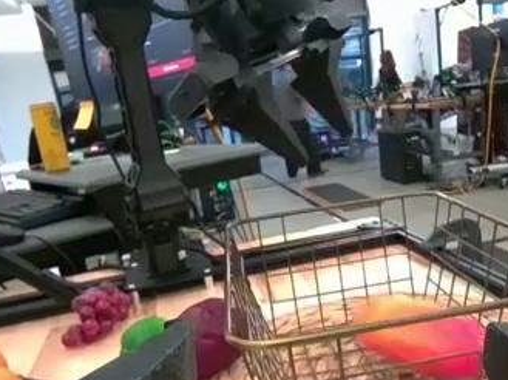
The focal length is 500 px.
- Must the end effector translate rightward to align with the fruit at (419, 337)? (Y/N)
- Y.
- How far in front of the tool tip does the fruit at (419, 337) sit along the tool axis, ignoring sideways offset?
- 249 mm.
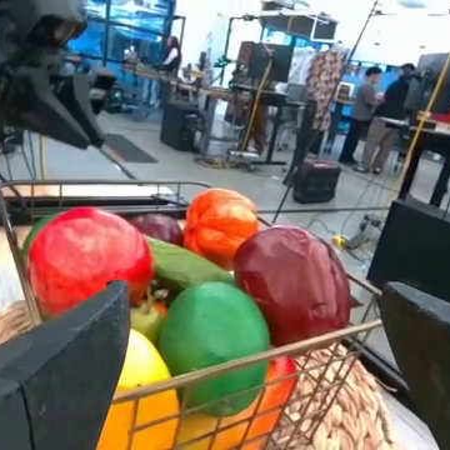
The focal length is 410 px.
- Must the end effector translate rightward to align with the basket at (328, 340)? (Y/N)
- Y.
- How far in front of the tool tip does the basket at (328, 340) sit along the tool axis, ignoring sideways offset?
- 93 mm.
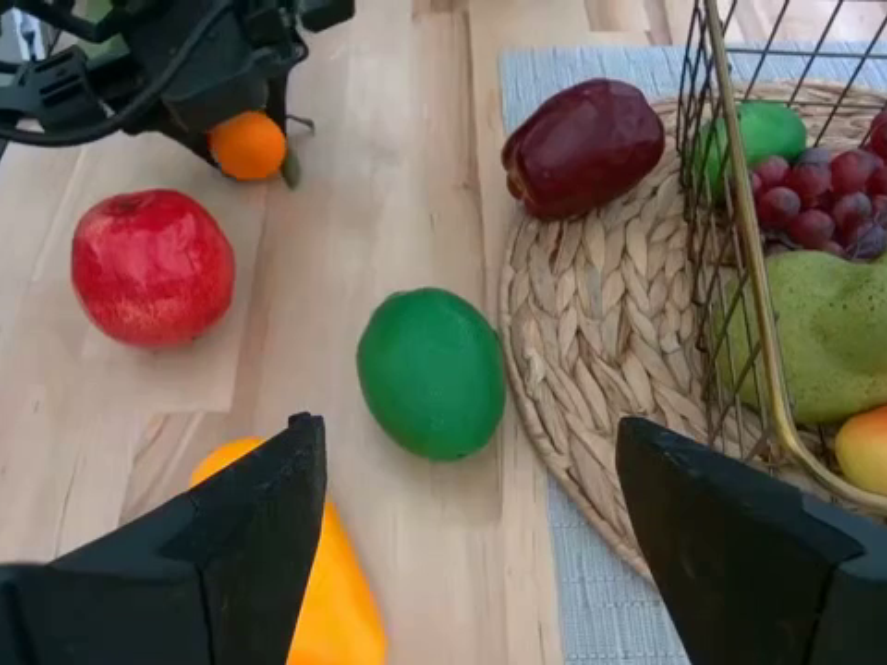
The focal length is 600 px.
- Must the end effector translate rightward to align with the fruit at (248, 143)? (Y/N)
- N.
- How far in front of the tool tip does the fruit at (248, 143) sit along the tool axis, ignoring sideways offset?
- 278 mm.
